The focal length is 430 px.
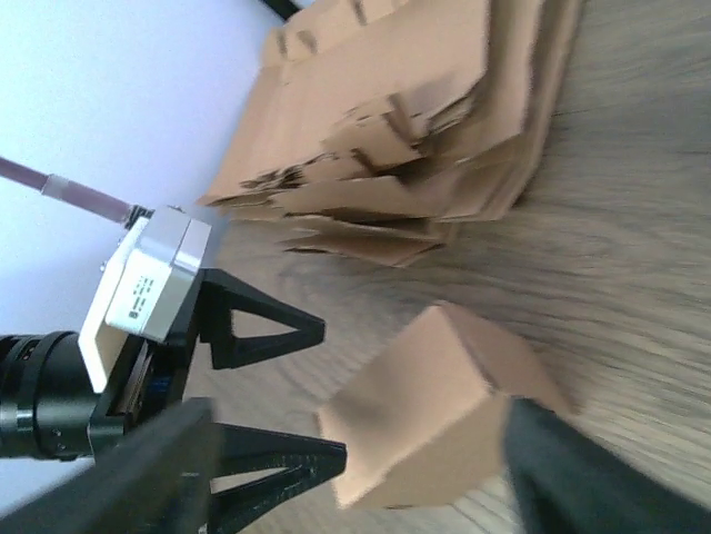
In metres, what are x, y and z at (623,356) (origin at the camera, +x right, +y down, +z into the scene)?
(0.158, 0.052, 0.251)

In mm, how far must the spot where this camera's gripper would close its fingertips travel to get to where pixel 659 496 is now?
55

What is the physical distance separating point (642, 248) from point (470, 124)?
175 millimetres

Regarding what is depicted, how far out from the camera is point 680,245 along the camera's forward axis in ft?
0.823

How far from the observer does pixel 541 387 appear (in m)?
0.243

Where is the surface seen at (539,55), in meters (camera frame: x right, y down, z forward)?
(0.149, -0.170, 0.344)

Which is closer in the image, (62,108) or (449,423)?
(449,423)

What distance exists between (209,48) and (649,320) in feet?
2.376

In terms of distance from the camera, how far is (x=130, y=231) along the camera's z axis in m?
0.171

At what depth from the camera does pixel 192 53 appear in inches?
27.13

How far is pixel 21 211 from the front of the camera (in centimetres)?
58.6

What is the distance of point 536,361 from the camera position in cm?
27.8

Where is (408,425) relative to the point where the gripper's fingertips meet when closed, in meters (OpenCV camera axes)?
(0.026, 0.044, 0.120)

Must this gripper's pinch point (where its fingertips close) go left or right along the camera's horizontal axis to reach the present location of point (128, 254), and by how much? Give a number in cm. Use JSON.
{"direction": "left", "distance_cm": 8.4}

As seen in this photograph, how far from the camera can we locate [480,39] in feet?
1.198

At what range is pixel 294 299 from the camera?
501 mm

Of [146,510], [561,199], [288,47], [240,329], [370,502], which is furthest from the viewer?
[288,47]

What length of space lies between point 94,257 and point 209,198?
20.0 centimetres

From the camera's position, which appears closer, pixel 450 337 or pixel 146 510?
pixel 146 510

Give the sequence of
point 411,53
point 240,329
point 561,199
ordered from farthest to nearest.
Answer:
point 240,329
point 411,53
point 561,199

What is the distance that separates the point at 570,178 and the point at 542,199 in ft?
0.077

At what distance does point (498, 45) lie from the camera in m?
0.365

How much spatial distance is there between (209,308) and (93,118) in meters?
0.522

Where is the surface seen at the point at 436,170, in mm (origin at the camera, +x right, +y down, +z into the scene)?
(75, -87, 391)

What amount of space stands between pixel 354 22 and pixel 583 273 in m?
0.435

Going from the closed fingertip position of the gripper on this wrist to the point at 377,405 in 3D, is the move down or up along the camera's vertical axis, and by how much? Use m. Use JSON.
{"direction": "down", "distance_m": 0.040}

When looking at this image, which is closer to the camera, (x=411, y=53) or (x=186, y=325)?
(x=186, y=325)
